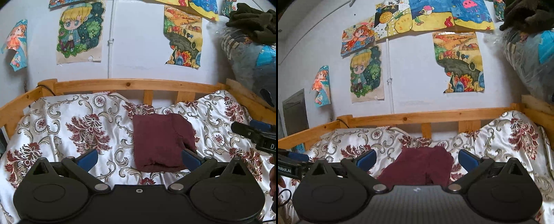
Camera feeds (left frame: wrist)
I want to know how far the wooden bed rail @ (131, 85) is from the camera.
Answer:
Maybe 0.607 meters.
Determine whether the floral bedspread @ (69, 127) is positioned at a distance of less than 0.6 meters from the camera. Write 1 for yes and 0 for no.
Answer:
1
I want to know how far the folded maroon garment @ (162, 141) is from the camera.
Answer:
I'd estimate 0.384 meters.
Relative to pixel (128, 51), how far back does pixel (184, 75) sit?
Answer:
About 0.104 meters further away.
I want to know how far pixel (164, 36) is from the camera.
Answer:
Maybe 0.582 meters.
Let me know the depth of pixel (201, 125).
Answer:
Depth: 0.508 meters.
